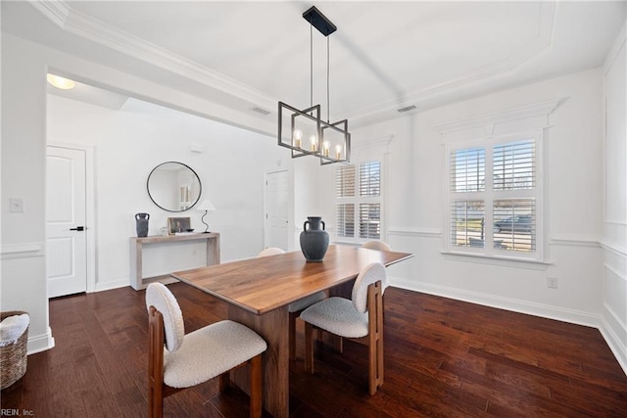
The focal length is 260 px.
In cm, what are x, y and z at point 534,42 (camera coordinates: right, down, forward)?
(199, -150, 235)

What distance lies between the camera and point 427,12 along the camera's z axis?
2.02 metres

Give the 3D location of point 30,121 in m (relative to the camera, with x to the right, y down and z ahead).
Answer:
(-2.36, -0.73, 2.17)

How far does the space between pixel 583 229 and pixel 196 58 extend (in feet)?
14.0

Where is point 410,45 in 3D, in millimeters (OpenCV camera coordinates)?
(909, -1526, 2428)

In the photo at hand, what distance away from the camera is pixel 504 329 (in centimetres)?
258

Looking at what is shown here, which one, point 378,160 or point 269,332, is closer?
point 269,332

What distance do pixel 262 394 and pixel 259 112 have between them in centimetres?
326

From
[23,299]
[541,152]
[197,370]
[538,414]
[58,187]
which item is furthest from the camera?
[58,187]

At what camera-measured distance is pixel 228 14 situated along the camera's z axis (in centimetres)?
204

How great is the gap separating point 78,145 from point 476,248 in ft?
18.3

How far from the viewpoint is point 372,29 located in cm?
221

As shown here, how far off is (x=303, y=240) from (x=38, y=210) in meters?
2.24

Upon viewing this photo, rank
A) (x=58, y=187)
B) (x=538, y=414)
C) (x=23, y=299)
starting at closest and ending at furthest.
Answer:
(x=538, y=414)
(x=23, y=299)
(x=58, y=187)

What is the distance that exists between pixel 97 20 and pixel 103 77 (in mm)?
569

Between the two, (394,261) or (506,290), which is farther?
(506,290)

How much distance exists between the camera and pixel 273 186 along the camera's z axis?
18.7 ft

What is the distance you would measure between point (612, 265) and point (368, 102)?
3061 millimetres

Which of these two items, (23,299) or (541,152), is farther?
(541,152)

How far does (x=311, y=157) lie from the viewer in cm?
490

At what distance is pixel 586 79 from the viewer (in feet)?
8.64

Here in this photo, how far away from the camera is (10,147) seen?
2076 mm

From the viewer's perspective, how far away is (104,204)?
154 inches
